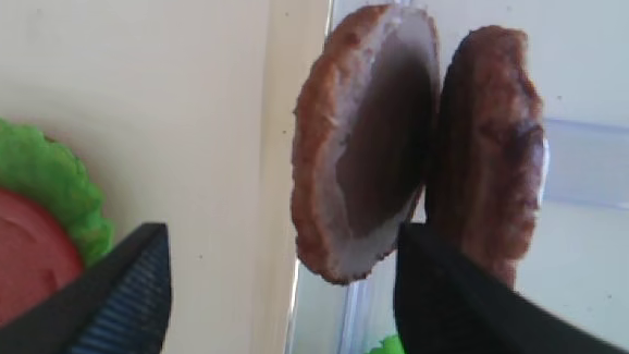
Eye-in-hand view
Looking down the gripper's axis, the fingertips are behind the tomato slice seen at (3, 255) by 8.8 centimetres.
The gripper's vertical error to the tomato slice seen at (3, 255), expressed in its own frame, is 5.5 centimetres down.
